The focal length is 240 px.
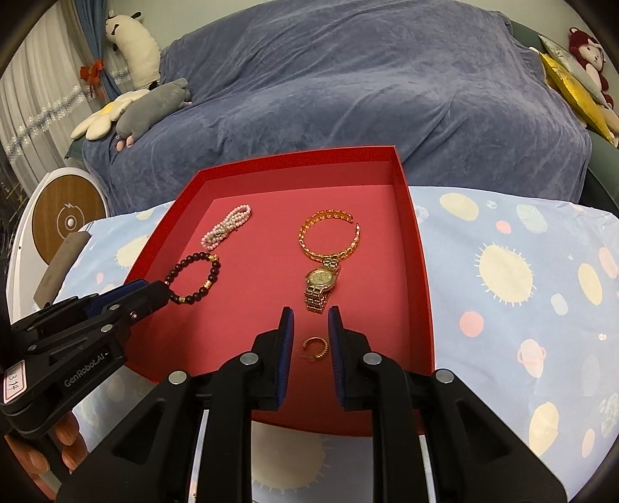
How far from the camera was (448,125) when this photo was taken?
50.2cm

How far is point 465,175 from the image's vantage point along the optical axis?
54.8 cm

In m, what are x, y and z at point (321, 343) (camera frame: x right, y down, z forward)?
(0.008, 0.064, 0.157)

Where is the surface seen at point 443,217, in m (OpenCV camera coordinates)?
(0.134, -0.034, 0.211)

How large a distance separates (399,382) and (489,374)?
11.6 centimetres

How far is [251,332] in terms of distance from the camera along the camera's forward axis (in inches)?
6.76

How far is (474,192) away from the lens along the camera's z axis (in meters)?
0.23

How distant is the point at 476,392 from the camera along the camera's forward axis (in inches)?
4.26

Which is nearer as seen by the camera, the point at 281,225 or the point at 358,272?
the point at 358,272

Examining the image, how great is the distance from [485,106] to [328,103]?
46.7 cm

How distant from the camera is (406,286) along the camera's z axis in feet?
0.55

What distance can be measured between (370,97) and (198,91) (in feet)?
3.19

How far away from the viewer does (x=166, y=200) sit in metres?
0.82

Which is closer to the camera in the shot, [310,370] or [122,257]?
[310,370]

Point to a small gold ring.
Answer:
[315, 348]

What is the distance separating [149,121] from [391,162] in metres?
1.10

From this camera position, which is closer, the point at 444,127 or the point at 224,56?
the point at 444,127

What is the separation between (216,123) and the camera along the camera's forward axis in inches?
25.46
